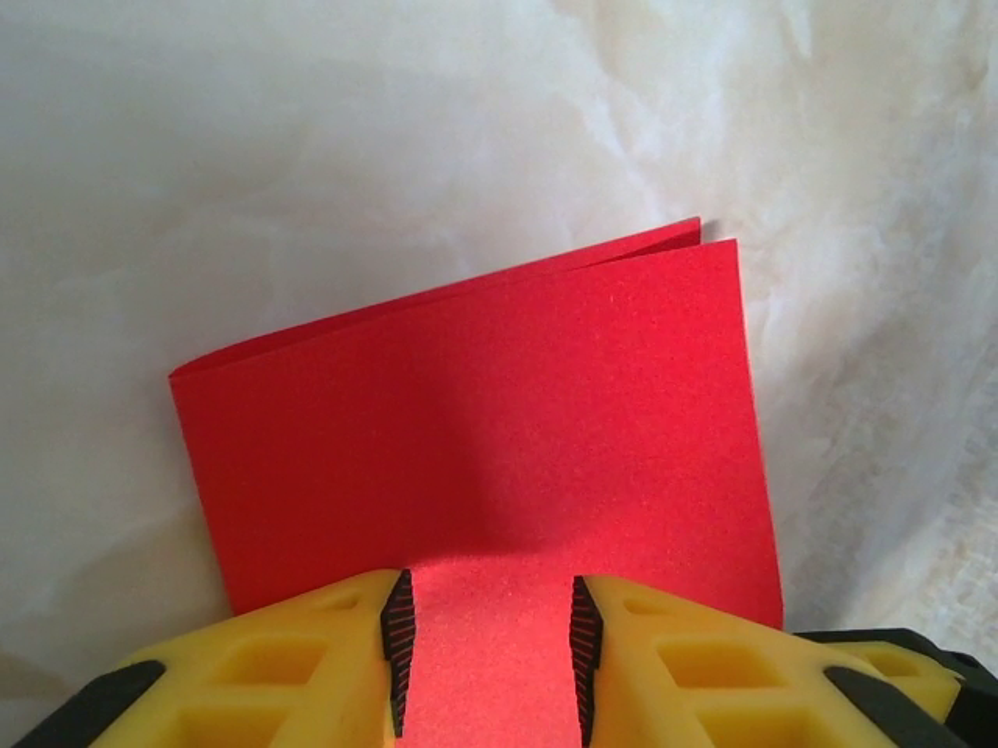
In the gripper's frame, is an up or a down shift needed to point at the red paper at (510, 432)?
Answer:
up
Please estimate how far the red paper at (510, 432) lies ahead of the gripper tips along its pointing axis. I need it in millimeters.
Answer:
14
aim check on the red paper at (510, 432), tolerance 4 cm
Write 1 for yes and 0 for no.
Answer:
1
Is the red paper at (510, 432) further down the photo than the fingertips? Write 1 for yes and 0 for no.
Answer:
0
